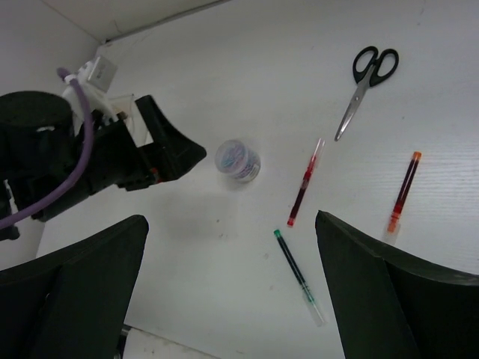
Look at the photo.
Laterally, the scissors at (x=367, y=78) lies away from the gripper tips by 20 cm right.
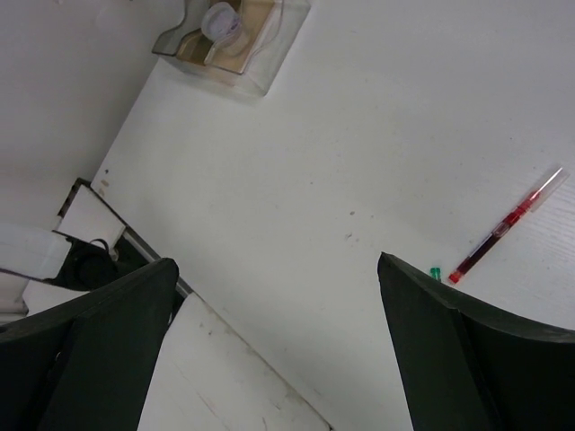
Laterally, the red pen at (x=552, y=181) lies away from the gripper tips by 25 cm right.
